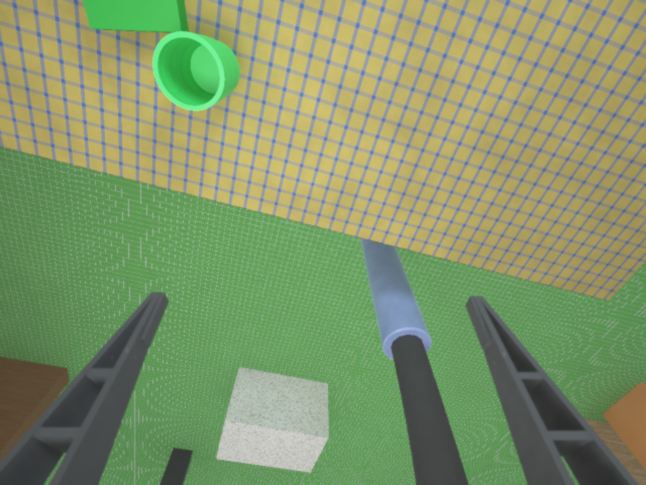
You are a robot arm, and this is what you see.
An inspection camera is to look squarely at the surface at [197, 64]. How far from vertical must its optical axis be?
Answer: About 0°
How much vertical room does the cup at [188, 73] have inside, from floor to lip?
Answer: About 8.2 cm
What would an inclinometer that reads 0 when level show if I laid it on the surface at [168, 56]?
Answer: About 89°
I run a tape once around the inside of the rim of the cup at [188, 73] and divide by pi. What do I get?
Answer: About 6.0 cm
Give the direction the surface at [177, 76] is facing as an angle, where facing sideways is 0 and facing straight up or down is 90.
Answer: About 2°
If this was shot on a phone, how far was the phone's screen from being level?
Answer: About 30°
